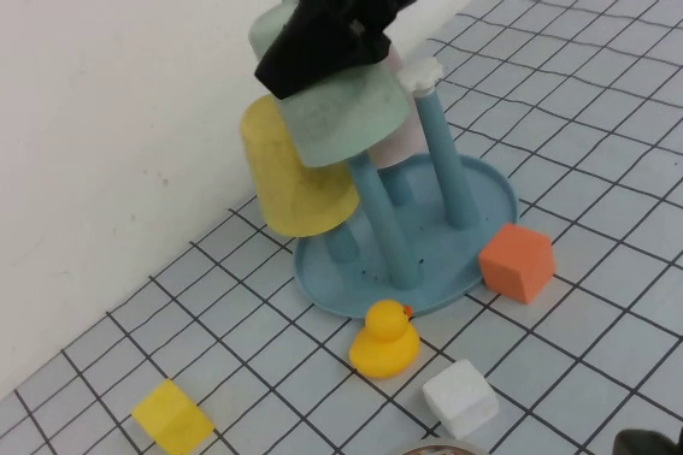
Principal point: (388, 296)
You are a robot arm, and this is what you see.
Identify the yellow duck and give its position relative to the camera as x, y, z in cm, using the axes x right, y down, z forward.
0.0, 3.3, 49.1
